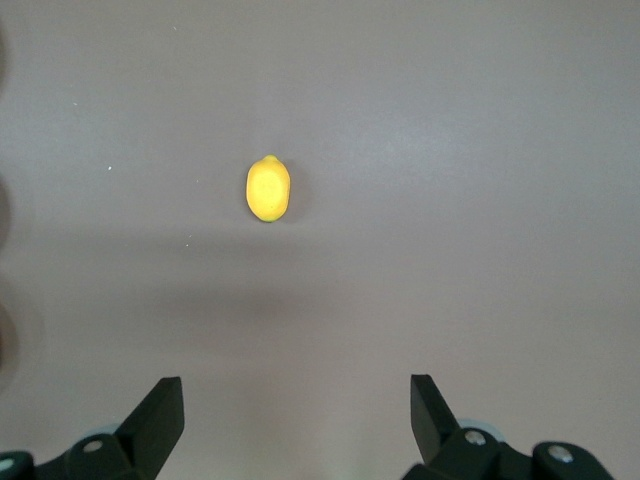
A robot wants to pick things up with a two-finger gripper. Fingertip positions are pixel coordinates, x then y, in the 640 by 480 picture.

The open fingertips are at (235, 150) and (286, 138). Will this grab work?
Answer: No

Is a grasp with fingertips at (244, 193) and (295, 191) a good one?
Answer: Yes

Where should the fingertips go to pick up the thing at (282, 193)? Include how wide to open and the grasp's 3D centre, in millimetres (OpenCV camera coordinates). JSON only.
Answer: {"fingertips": [[243, 187], [297, 190]], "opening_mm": 77, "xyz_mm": [-73, -74, 543]}

